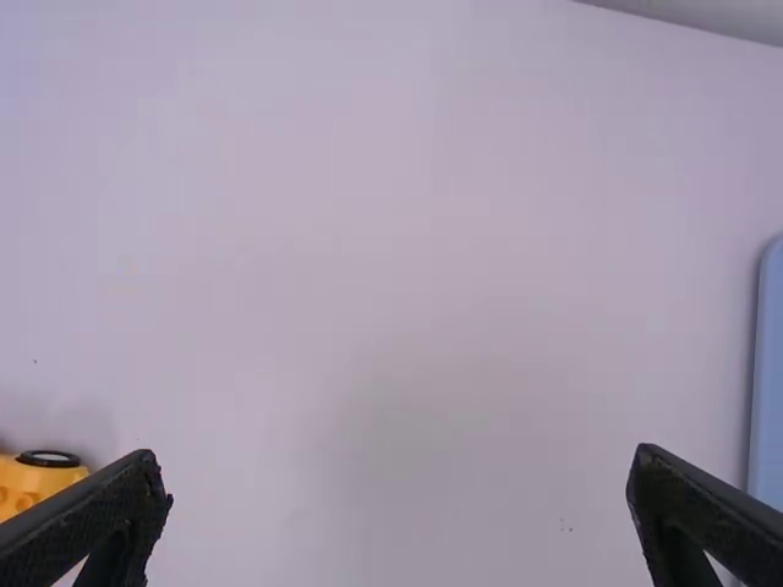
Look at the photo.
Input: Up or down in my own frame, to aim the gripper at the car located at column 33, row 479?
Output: Move down.
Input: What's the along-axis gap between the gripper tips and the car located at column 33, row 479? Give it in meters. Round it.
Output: The car located at column 33, row 479 is 0.10 m ahead.
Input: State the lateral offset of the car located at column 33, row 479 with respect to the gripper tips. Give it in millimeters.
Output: Maybe 174 mm left.
